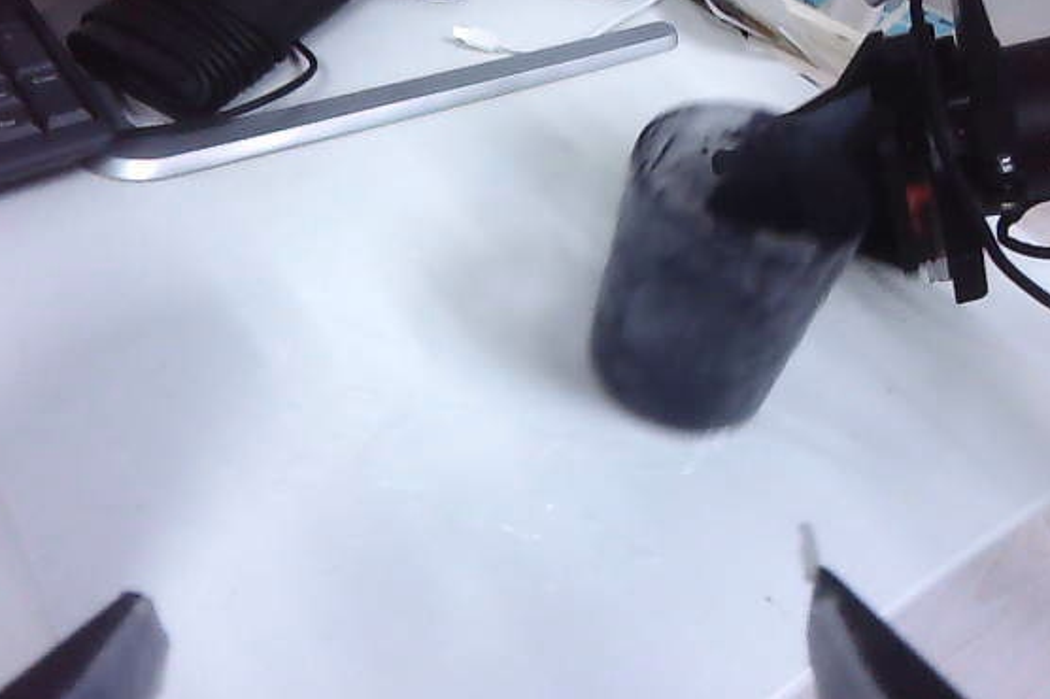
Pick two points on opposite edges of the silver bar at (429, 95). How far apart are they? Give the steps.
Real span ~ 31.2 cm
Opposite edges: (91, 167), (676, 43)
Apparent span = sqrt((676 - 91)**2 + (167 - 43)**2) = 598 px
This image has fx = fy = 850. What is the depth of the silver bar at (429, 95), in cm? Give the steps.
Distance = focal length * real span / apparent span = 850 * 31.2 / 598 = 44.3 cm
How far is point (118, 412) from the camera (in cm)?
28.3
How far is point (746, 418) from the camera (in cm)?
31.6
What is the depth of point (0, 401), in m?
0.279
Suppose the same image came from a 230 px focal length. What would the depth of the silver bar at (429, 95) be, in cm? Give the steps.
Distance = focal length * real span / apparent span = 230 * 31.2 / 598 = 12.0 cm
